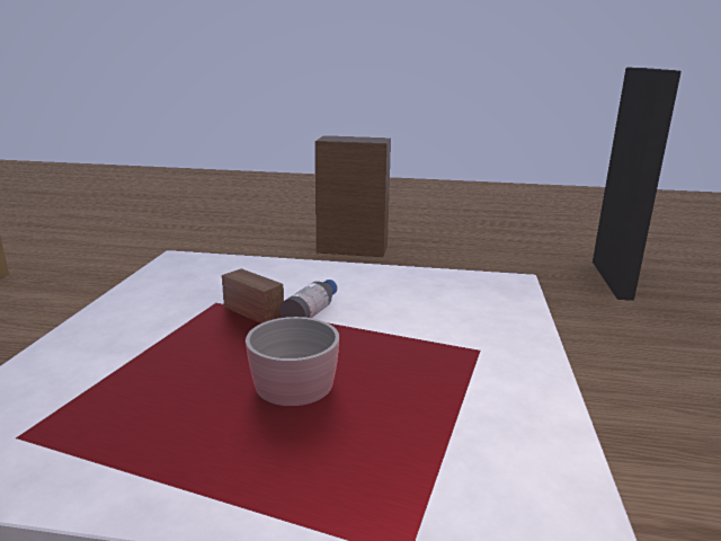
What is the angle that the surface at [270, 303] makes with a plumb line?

roughly 0°

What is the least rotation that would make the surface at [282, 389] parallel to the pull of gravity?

roughly 9°

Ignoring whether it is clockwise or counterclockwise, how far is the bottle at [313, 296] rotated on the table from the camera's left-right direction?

roughly 64°

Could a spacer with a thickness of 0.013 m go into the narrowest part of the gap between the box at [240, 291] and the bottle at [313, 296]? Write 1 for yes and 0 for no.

0

